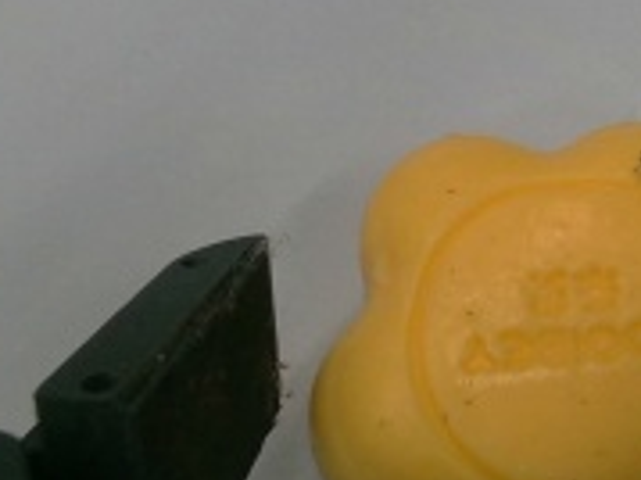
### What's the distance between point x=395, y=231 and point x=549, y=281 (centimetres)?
Around 2.0 cm, point to point.

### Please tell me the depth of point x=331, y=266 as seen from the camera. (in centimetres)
Depth: 13.1 cm.

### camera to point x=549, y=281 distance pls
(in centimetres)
I'd estimate 8.8 cm.

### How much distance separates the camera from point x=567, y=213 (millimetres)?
90 mm from the camera.

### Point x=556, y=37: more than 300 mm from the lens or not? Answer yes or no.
no

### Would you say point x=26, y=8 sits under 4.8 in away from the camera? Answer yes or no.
no

